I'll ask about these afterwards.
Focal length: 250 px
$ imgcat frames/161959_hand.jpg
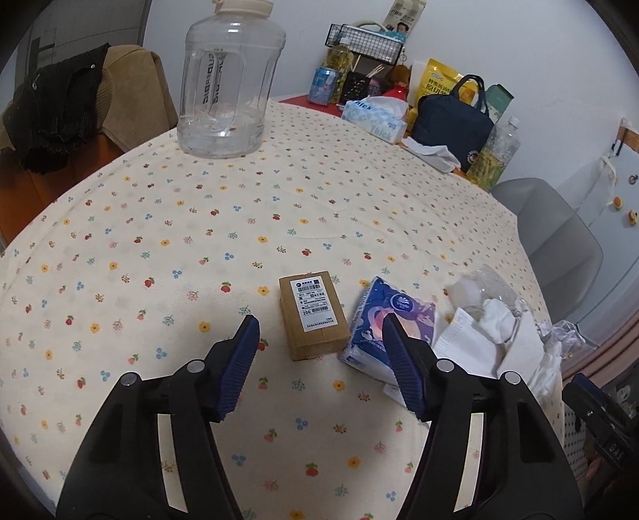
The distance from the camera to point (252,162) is 28 centimetres.
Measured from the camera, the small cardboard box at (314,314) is 13 centimetres away.
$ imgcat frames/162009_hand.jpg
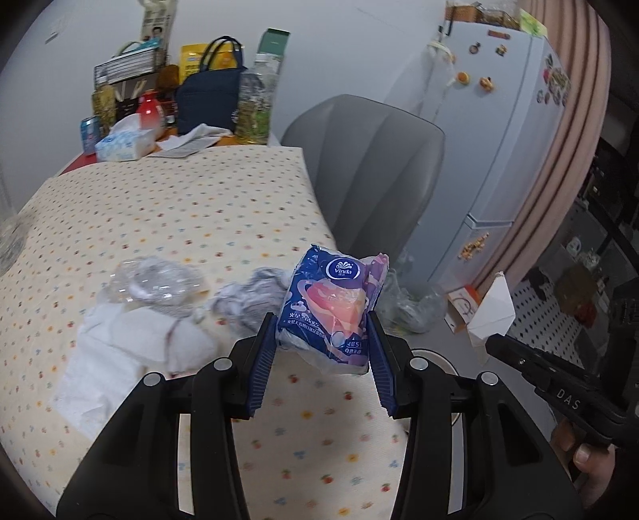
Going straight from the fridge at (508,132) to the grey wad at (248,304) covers 98 centimetres.
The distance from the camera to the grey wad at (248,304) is 16 centimetres.
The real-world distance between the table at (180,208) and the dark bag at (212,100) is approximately 38 centimetres.
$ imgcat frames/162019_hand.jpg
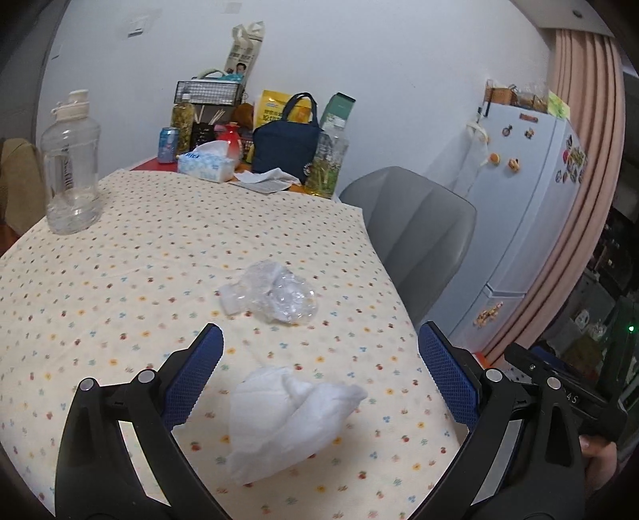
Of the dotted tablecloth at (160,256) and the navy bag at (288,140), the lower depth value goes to the dotted tablecloth.
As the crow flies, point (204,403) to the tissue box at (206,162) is 55 centimetres.
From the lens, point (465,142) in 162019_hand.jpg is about 103 centimetres away.
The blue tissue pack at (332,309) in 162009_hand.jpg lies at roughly 12 centimetres from the camera.
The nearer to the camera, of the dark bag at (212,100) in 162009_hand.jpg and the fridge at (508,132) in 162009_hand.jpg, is the dark bag.
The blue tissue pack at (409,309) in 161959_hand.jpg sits 17 centimetres from the camera.
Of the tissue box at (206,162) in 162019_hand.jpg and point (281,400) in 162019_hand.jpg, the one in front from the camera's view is point (281,400) in 162019_hand.jpg.
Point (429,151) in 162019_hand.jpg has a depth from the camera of 108 centimetres.
